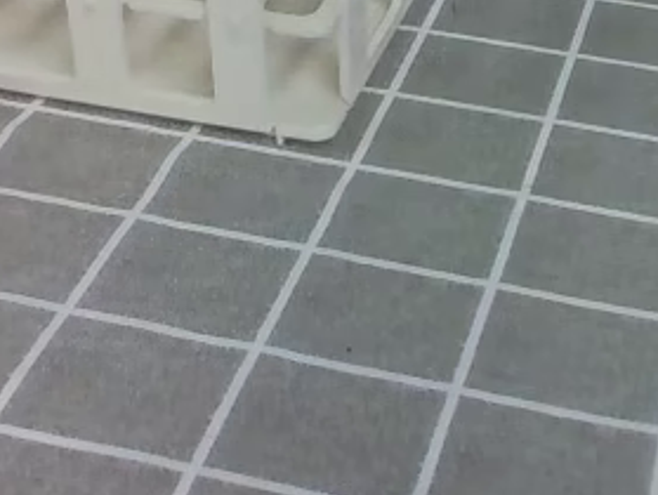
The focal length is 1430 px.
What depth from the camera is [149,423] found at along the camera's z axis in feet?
1.022

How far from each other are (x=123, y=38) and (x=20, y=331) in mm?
96

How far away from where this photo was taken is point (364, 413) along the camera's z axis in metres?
0.314

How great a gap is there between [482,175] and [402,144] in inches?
1.01

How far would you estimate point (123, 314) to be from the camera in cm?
34.0

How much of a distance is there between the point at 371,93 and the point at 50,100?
0.091 m

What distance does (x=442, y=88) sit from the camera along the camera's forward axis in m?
0.419

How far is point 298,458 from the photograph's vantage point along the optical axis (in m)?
0.304

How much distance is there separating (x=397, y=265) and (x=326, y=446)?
0.209 ft

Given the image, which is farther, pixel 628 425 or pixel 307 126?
pixel 307 126

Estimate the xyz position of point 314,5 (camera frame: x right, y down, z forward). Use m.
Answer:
(-0.004, -0.066, 0.391)

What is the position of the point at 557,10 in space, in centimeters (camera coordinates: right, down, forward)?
(7.3, -7.6, 45.6)

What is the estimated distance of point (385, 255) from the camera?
0.357 meters

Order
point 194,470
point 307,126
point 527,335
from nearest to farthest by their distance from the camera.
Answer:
point 194,470, point 527,335, point 307,126

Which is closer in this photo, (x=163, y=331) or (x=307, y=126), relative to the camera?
(x=163, y=331)

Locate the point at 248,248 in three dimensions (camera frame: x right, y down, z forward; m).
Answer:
(-0.020, 0.000, 0.359)

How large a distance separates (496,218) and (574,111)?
0.057m

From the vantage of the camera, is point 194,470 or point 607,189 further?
point 607,189

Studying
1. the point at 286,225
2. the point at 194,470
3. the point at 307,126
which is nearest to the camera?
the point at 194,470

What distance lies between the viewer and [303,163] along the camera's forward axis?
38.9 cm

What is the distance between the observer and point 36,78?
0.408m

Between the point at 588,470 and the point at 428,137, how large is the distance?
0.128 m

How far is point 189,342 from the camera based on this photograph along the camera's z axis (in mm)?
332
